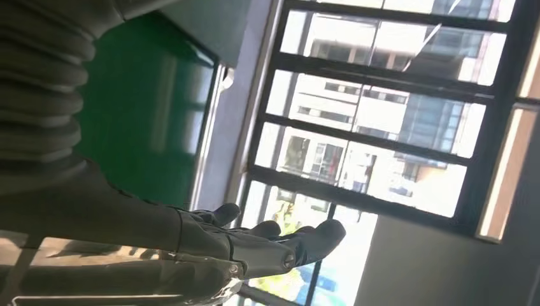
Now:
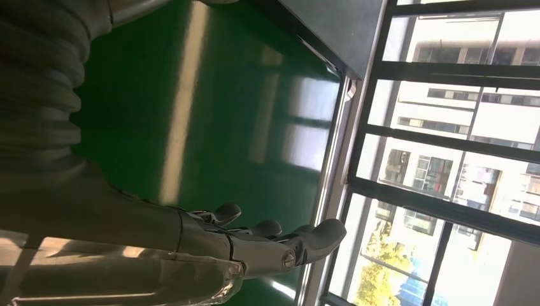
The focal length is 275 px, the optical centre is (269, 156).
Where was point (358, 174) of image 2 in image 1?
[256, 162]
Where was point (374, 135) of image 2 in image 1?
[273, 124]
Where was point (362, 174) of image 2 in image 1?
[262, 162]
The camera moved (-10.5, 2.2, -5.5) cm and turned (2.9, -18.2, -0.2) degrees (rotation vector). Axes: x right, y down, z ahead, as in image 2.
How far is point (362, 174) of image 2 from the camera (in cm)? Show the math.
In image 1: (262, 162)
Lens distortion: small
Corrected for the turn = (262, 162) rotated by (-2.9, 18.2, 0.2) degrees = (352, 177)
Disparity in x = 352 - 362 = -10 px
Pixels from centre = 352 - 269 = 83 px
Depth = (focal length * move right - pixels from centre * move ahead) / disparity = (275 * (-10.5) - 83 * (-5.5)) / (-10) = (-2887.5 - (-456.5)) / (-10) = -2431 / (-10) = 243.1 cm
